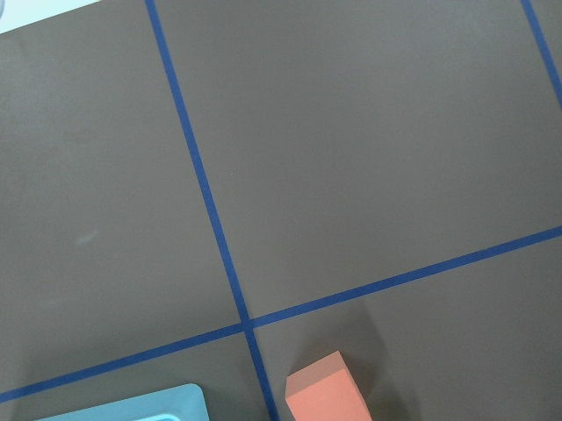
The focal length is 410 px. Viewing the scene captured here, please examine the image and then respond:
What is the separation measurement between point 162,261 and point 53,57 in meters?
0.266

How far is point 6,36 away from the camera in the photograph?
18.36 inches

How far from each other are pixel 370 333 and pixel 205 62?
34.7 cm

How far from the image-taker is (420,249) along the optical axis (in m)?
0.437

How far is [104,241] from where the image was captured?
44.9cm

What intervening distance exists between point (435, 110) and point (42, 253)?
0.461 meters

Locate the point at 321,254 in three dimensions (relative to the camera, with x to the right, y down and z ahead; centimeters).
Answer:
(4.4, 4.6, 44.0)

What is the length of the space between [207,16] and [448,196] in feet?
1.094

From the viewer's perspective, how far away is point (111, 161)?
0.454 meters

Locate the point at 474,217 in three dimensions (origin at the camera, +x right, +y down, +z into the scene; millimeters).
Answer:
(208, 6, 437)

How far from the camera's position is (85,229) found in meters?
0.451

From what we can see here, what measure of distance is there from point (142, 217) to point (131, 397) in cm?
19.5

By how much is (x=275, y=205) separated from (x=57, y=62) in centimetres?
29.7

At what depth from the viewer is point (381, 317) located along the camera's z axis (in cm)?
43.4

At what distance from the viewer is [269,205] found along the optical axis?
1.461 ft

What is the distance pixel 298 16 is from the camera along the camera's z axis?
1.495 ft

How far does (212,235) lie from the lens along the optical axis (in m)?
0.446

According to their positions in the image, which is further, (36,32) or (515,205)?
(36,32)

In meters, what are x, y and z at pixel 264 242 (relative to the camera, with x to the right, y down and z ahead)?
(-0.018, 0.033, 0.443)
